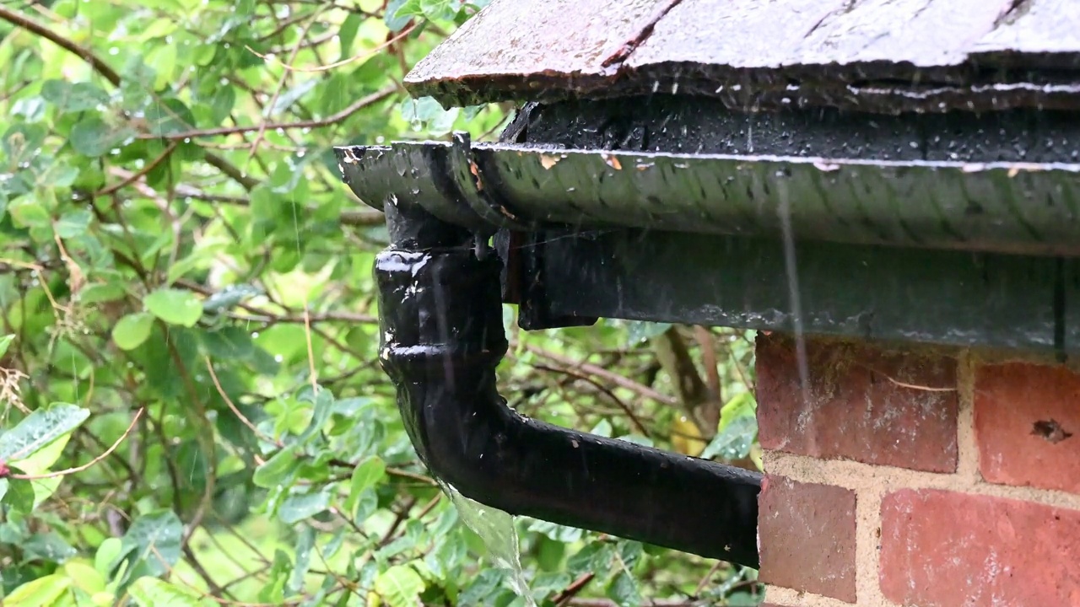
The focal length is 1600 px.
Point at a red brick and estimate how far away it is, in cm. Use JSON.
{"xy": [856, 403], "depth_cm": 92.8}
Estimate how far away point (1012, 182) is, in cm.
72.4
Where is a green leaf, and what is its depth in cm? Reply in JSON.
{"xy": [162, 594], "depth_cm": 125.7}
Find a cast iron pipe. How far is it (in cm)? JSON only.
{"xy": [514, 444], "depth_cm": 98.5}
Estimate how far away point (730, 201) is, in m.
0.79
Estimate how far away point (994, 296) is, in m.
0.81
